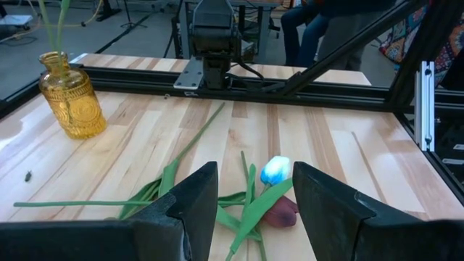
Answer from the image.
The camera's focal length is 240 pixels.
(1) If the arm was aimed at the leaf @ (x=225, y=218) but stopped at the thin green tulip stem @ (x=60, y=203), on which side of its target did it miss, left or right?
Solution: Left.
(2) If image x increased to the left instead, would the x of the leaf @ (x=225, y=218) minus the x of the thin green tulip stem @ (x=60, y=203) be negative or positive?
Solution: Negative.
